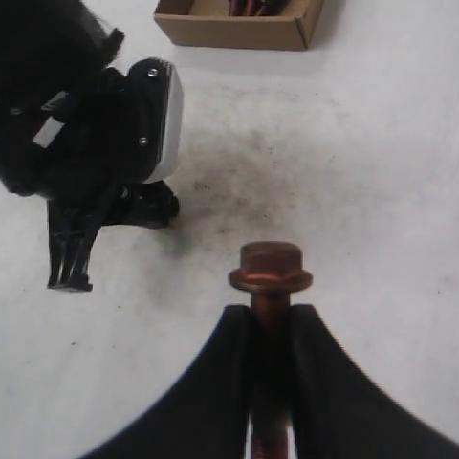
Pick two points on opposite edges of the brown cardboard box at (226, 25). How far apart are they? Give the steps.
Physical span ≈ 15.5 cm
Edge pixels: (159, 25), (316, 25)
Apparent span = 316 - 159 = 157 px
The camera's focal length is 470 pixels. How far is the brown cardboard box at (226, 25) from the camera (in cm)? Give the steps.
Depth = focal length * physical span / apparent span = 470 * 15.5 / 157 = 46.4 cm
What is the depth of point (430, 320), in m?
0.314
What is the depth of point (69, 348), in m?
0.388
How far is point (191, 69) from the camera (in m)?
0.472
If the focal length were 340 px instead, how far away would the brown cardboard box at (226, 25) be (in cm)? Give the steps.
Depth = focal length * physical span / apparent span = 340 * 15.5 / 157 = 33.6 cm
